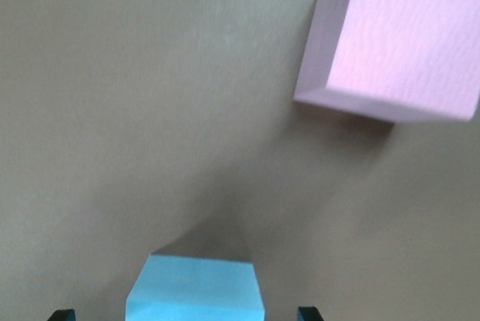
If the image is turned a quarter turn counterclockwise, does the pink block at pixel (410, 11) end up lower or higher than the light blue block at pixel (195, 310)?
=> higher
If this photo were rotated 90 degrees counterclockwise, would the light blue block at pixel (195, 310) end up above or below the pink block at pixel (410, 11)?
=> below
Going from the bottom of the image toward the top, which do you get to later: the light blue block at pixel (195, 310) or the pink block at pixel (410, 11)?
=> the pink block
